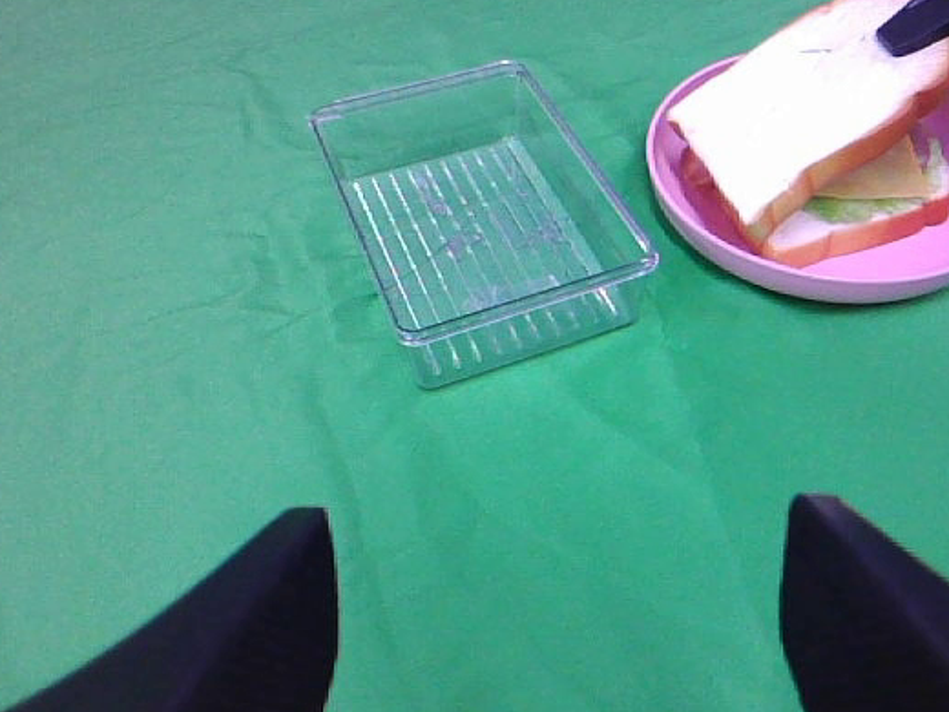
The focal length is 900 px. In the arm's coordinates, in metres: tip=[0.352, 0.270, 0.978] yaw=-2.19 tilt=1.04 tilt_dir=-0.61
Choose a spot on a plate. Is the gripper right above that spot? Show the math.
Plate: at (907, 267)
Spot straight below the gripper: below the picture
Error right in the picture: about 0.197 m
Error up in the picture: about 0.283 m
Picture right, in the arm's axes = (cos(yaw), sin(yaw)) = (cos(-2.19), sin(-2.19)) = (-0.580, -0.814)
Picture up, in the arm's axes = (-sin(yaw), cos(yaw)) = (0.814, -0.580)
Move = error right * picture right + error up * picture up = 0.197 * (-0.580, -0.814) + 0.283 * (0.814, -0.580) = (0.116, -0.324) m
Goal = tip + move = (0.352, 0.270) + (0.116, -0.324) = (0.468, -0.054) m
Length of the move = sqrt(0.116^2 + (-0.324)^2) = 0.344 m
Lined up (within 0.02 m)? 0.344 >= 0.02, so no
